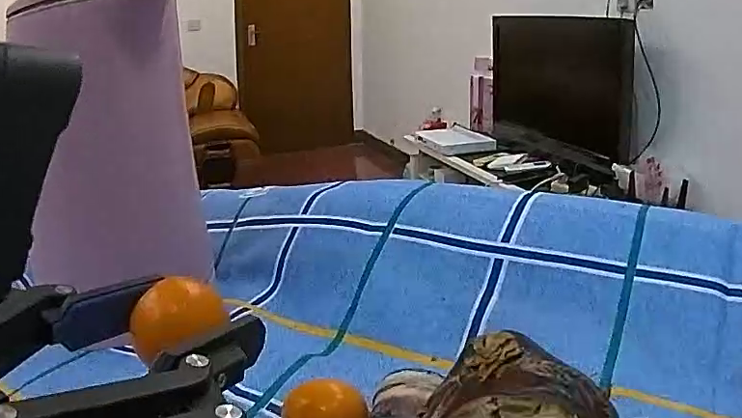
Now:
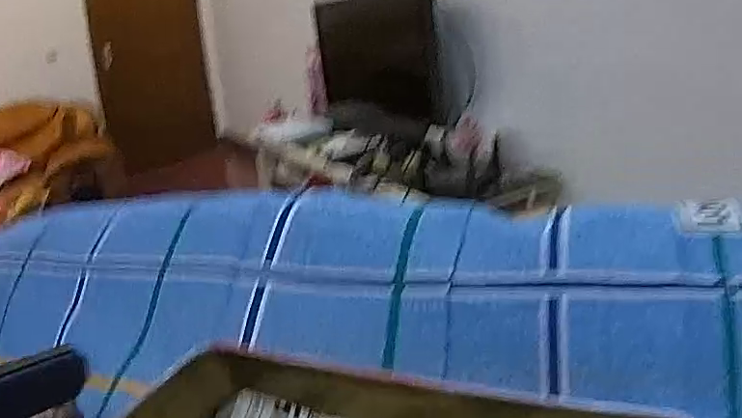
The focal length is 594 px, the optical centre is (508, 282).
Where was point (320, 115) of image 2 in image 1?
[483, 131]
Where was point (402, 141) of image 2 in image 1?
[584, 171]
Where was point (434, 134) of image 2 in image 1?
[622, 170]
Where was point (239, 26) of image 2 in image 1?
[394, 28]
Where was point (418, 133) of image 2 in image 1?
[599, 166]
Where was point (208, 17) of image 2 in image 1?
[358, 15]
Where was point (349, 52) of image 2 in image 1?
[527, 74]
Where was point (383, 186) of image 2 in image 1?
hidden
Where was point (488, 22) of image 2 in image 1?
[681, 67]
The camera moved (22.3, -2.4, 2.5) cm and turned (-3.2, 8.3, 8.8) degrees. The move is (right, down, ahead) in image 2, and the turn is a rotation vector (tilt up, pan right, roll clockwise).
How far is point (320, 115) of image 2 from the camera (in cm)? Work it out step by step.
Match in image 1: (483, 131)
Lens distortion: too large to triangulate
Depth ≈ 233.3 cm
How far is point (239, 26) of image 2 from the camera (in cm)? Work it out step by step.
Match in image 1: (394, 28)
Lens distortion: too large to triangulate
Depth ≈ 320.3 cm
